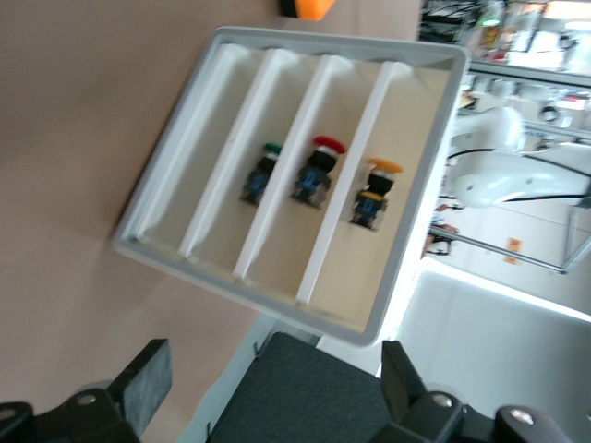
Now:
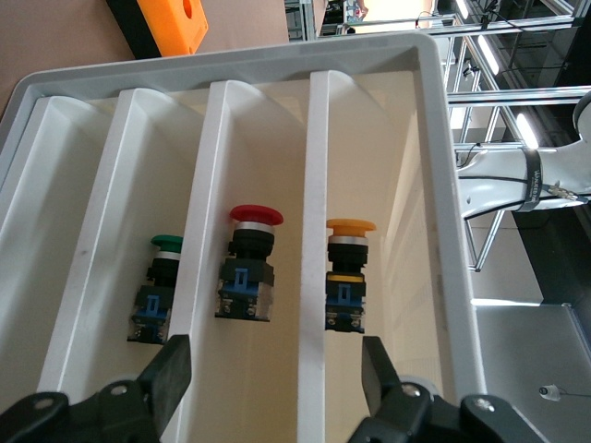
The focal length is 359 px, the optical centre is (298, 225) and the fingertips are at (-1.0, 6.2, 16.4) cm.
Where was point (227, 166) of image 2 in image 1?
[319, 109]
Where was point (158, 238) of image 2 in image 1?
[268, 144]
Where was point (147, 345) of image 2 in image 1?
[248, 204]
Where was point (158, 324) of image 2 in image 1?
[256, 194]
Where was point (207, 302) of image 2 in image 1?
[287, 186]
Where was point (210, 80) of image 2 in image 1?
[323, 52]
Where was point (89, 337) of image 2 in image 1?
[221, 192]
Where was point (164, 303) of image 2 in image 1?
[263, 183]
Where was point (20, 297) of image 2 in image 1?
[191, 160]
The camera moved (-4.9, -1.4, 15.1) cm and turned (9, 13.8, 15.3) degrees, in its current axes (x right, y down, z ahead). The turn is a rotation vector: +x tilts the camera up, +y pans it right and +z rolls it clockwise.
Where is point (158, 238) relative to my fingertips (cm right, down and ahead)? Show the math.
In image 1: (268, 144)
Lens distortion: small
Without the rotation = (268, 144) rotated by (-9, -13.8, -15.3) degrees = (166, 221)
Shift in y = 221 - 238 = -17 px
Pixels from centre = 221 - 225 = -4 px
Depth = (focal length × move down - pixels from centre × move ahead) / shift = (359 × (-1.4) - (-4) × 15.1) / (-17) = (-502.6 - (-60.4)) / (-17) = -442.2 / (-17) = 26.0 cm
Right of the camera = (x - centre x) × depth / focal length = (158 - 298) × 26.0 / 359 = -10.1 cm
Down from the camera = (y - centre y) × depth / focal length = (238 - 225) × 26.0 / 359 = 0.9 cm
Offset = (right, down, depth) - fingertips = (-10.1, 0.9, 26.0) - (-1.0, 6.2, 16.4) = (-9.1, -5.3, 9.6) cm
Between the fingers? no
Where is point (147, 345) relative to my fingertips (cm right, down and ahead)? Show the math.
In image 1: (248, 204)
Lens distortion: small
Without the rotation = (248, 204) rotated by (-9, -13.8, -15.3) degrees = (159, 288)
Shift in y = 288 - 345 = -57 px
Pixels from centre = 288 - 225 = 63 px
Depth = (focal length × move down - pixels from centre × move ahead) / shift = (359 × (-1.4) - 63 × 15.1) / (-57) = (-502.6 - 951.3) / (-57) = -1453.9 / (-57) = 25.5 cm
Right of the camera ≈ -10.8 cm
Down from the camera ≈ 8.6 cm
Offset = (right, down, depth) - fingertips = (-10.8, 8.6, 25.5) - (-1.0, 6.2, 16.4) = (-9.8, 2.4, 9.1) cm
Between the fingers? no
